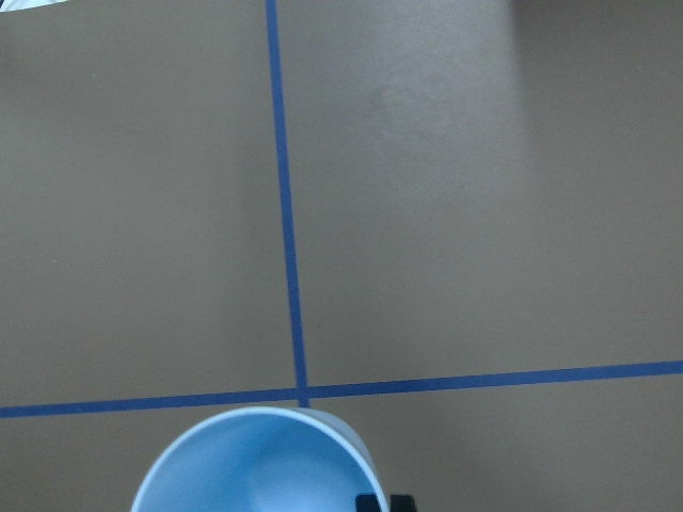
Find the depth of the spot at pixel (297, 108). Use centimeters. about 45.1 cm
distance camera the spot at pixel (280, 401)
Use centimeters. about 43.4 cm
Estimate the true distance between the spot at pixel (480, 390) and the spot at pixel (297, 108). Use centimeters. about 29.5 cm
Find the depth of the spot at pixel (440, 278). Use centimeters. about 42.1 cm
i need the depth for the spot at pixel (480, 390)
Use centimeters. about 41.0 cm
